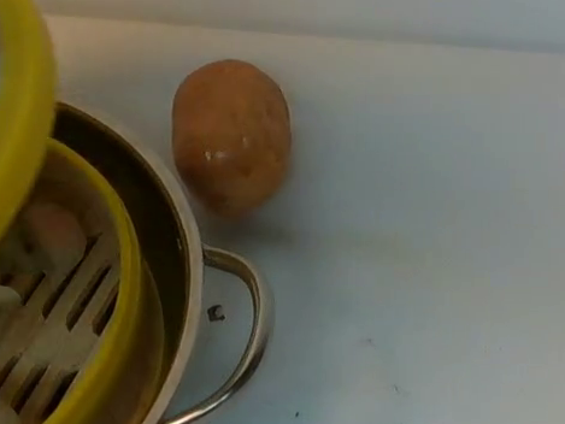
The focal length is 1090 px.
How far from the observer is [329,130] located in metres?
0.62

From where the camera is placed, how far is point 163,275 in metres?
0.50

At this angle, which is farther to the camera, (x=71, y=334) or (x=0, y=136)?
(x=71, y=334)

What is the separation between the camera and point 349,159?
23.89 inches

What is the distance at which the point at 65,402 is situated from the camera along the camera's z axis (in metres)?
0.43

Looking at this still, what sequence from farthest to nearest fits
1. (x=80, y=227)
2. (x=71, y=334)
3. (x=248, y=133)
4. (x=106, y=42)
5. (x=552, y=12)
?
(x=106, y=42), (x=552, y=12), (x=248, y=133), (x=80, y=227), (x=71, y=334)

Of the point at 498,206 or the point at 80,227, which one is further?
the point at 498,206

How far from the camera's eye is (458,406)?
51.0 centimetres

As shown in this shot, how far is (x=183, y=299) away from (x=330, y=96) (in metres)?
0.20

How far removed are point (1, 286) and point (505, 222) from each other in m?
0.26

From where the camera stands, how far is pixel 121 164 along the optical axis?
1.729ft

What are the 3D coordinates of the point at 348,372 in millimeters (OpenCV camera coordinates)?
(32, 78, 527)

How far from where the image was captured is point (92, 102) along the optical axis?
0.65 m

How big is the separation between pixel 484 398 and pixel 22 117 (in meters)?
0.24

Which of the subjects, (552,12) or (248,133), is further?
(552,12)

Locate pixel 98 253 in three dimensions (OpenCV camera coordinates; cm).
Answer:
(-8.0, 1.8, 48.4)

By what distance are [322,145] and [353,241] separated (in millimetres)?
69

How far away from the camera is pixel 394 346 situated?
0.53 meters

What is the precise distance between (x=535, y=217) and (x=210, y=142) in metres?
0.17

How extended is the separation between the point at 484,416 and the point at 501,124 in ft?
0.60

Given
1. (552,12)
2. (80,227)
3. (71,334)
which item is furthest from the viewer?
(552,12)

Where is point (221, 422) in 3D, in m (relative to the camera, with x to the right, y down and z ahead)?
(-0.029, 0.100, 0.518)

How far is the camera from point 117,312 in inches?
17.71
